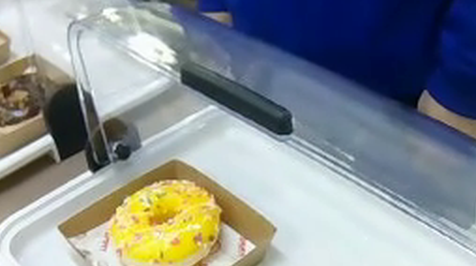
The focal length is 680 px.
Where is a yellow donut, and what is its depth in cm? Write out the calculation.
Pixel: (165, 227)
Edge pixels: (116, 250), (215, 206)
Span in pixels = √((215 − 116)² + (250 − 206)²) = 108 px
True span ≈ 8.9 cm
Depth = focal length × true span ÷ span in pixels = 680 × 8.9 ÷ 108 = 56.0 cm
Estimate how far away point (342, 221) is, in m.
0.58
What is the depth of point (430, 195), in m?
0.33
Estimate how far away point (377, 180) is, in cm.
33.5
